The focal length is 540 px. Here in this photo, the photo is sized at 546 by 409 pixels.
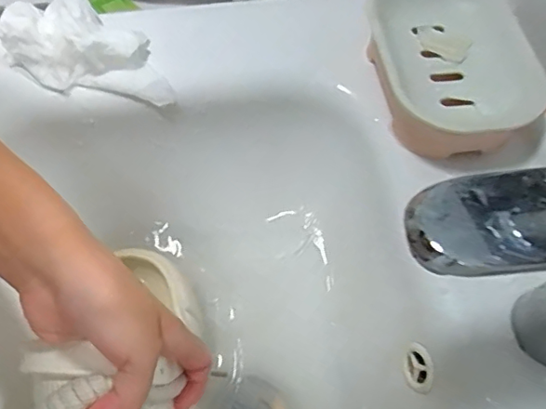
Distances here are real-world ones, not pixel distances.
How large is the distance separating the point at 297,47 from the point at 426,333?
22.6 centimetres

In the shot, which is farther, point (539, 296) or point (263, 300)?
point (263, 300)

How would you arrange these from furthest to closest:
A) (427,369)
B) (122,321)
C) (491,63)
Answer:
(491,63), (427,369), (122,321)

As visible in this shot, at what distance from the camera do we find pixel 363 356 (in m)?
0.385

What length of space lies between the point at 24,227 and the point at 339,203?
0.831 ft

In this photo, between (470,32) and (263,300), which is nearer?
(470,32)

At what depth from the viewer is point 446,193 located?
20.2 cm

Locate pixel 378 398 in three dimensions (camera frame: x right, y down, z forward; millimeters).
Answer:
(68, 127, 358)

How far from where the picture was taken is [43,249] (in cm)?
25.3

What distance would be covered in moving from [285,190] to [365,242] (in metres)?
0.077

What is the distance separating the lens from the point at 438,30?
15.86 inches

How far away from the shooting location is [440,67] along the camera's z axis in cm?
39.2

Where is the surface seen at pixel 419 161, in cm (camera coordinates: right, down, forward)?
(9.9, -2.9, 38.2)

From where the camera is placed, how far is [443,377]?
1.096ft

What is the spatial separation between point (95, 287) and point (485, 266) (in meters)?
0.169

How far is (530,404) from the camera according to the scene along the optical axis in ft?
0.999

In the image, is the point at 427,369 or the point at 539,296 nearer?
the point at 539,296

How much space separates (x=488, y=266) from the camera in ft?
0.613

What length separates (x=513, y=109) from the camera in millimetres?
357

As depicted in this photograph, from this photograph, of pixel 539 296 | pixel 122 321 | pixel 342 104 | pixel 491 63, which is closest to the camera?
pixel 122 321

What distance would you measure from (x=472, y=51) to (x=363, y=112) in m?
0.083

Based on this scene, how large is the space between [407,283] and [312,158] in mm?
122

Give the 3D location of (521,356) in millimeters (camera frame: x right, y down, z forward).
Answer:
(139, 86, 318)
